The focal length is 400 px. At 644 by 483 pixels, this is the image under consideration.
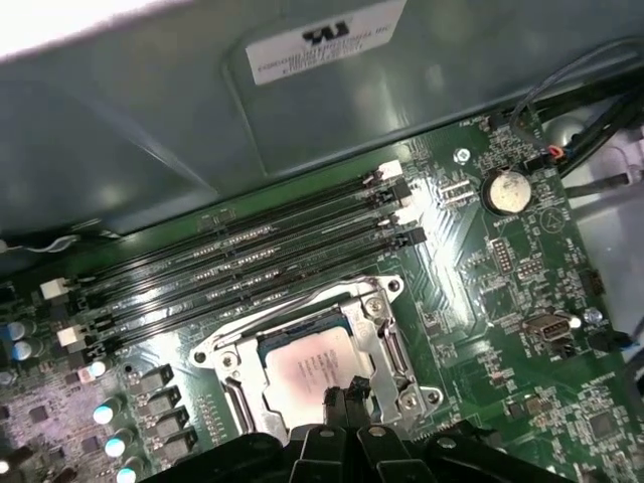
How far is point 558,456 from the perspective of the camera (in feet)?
0.634

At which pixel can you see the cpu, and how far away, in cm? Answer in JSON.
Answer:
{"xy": [302, 368], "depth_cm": 17.8}

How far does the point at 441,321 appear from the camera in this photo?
0.625 ft

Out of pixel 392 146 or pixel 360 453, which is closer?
pixel 360 453

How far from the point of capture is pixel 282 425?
0.583 feet

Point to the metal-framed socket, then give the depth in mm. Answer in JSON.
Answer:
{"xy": [225, 362], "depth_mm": 178}

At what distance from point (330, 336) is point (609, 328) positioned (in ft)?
0.449

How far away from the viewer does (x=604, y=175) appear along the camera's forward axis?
0.707 feet

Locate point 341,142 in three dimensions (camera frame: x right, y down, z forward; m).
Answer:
(0.009, -0.043, 0.163)

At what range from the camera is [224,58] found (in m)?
0.070

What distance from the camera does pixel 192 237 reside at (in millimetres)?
181

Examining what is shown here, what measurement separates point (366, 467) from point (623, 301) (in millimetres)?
192

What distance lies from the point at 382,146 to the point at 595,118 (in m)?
0.123

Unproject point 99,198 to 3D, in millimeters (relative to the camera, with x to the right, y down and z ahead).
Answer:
(-73, -16, 130)

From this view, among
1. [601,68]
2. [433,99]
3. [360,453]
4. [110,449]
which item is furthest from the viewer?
[601,68]

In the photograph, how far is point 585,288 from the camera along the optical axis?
0.194 meters

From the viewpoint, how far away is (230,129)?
0.347 feet

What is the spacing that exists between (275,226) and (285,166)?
2.9cm

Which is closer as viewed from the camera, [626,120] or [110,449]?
[110,449]
